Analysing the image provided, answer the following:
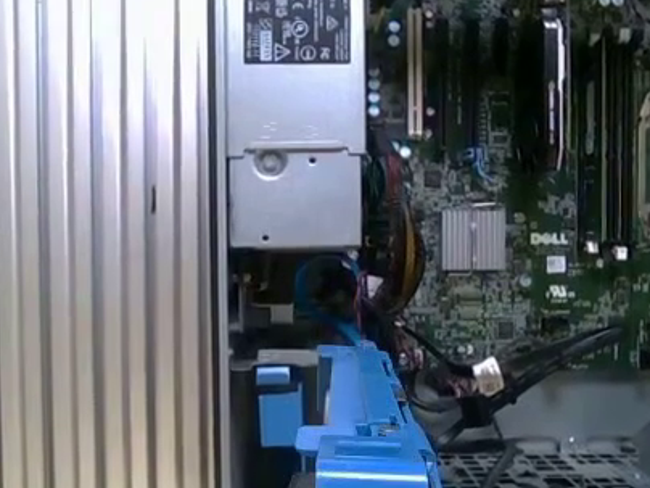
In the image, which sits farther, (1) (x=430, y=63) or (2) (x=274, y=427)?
(1) (x=430, y=63)

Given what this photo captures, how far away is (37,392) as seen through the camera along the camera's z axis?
1.516ft

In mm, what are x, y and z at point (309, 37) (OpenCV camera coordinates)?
(-7, -96, 306)

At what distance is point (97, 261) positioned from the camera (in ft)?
1.535

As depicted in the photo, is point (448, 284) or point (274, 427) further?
point (448, 284)

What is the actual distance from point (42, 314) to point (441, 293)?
11.59 inches

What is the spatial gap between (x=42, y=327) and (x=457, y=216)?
31.4 centimetres

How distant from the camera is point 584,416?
0.458 meters

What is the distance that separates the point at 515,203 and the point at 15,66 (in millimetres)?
377

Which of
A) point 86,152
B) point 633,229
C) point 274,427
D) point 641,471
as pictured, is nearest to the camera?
point 274,427

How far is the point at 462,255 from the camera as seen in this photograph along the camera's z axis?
0.441 m

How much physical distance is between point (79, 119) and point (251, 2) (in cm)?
22.2

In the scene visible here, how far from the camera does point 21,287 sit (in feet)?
1.540

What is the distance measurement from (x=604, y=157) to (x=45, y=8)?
0.412 m

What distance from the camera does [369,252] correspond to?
433mm

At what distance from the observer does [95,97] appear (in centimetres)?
47.4

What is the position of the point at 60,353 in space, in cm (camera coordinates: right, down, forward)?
(-19.8, 8.2, 46.4)

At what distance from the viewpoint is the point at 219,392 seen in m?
0.295

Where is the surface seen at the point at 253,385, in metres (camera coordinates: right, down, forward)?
(-0.037, 0.073, 0.321)

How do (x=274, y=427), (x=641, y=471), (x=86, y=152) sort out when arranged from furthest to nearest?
(x=86, y=152) > (x=641, y=471) > (x=274, y=427)

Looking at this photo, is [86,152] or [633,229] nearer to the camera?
[633,229]

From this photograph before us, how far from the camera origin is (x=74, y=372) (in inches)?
18.27

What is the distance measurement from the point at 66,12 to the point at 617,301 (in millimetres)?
449
